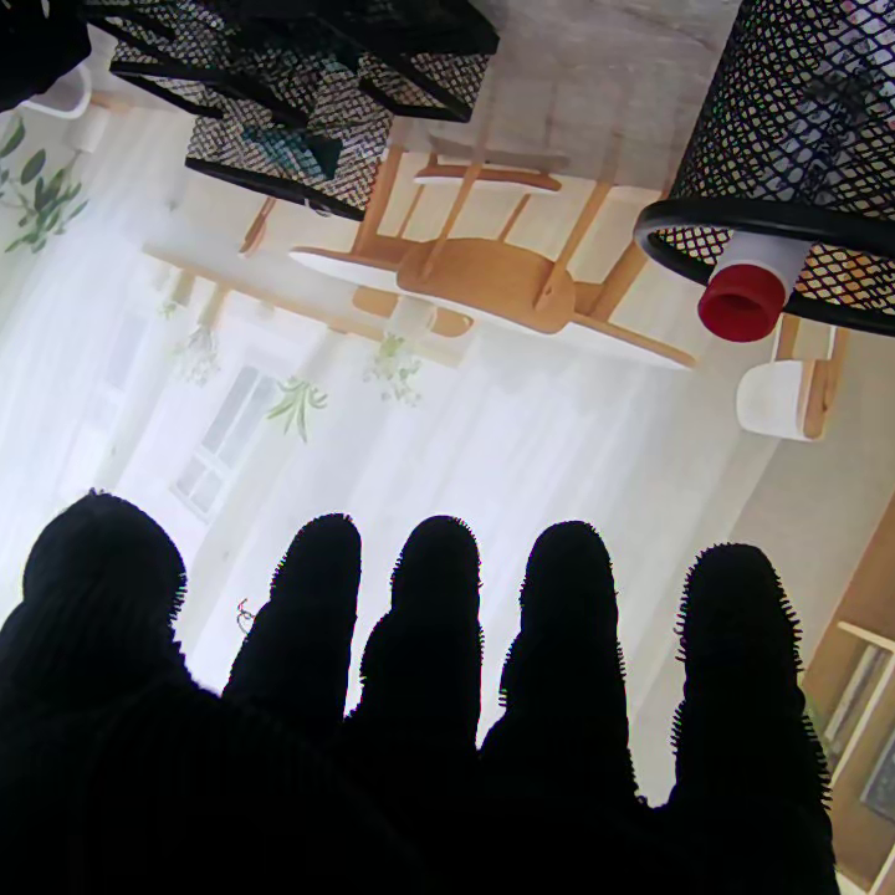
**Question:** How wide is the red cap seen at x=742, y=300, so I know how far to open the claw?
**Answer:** Probably around 0.014 meters.

